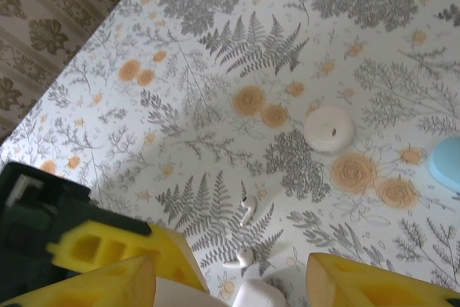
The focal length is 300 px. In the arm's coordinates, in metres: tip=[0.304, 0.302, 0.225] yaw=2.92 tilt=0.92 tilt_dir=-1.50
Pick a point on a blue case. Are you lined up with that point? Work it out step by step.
Blue case: pixel (449, 164)
Going straight down, the gripper lands at: (313, 282)
Error right in the picture ≈ 0.124 m
Error up in the picture ≈ 0.083 m
Picture right, in the arm's axes = (cos(yaw), sin(yaw)) = (cos(2.92), sin(2.92)) = (-0.976, 0.220)
Picture up, in the arm's axes = (-sin(yaw), cos(yaw)) = (-0.220, -0.976)
Move = error right × picture right + error up × picture up = 0.124 × (-0.976, 0.220) + 0.083 × (-0.220, -0.976) = (-0.139, -0.054) m
Target = tip + move = (0.304, 0.302) + (-0.139, -0.054) = (0.165, 0.248) m
Distance to move = √((-0.139)² + (-0.054)²) = 0.149 m
Lined up (within 0.02 m)? 0.149 ≥ 0.02, so no
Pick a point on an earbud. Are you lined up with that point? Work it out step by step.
Earbud: pixel (246, 254)
Going straight down, the gripper lands at: (313, 282)
Error right in the picture ≈ -0.060 m
Error up in the picture ≈ 0.027 m
Picture right, in the arm's axes = (cos(yaw), sin(yaw)) = (cos(2.92), sin(2.92)) = (-0.976, 0.220)
Picture up, in the arm's axes = (-sin(yaw), cos(yaw)) = (-0.220, -0.976)
Move = error right × picture right + error up × picture up = -0.060 × (-0.976, 0.220) + 0.027 × (-0.220, -0.976) = (0.053, -0.040) m
Target = tip + move = (0.304, 0.302) + (0.053, -0.040) = (0.357, 0.262) m
Distance to move = √(0.053² + (-0.040)²) = 0.066 m
Lined up (within 0.02 m)? 0.066 ≥ 0.02, so no
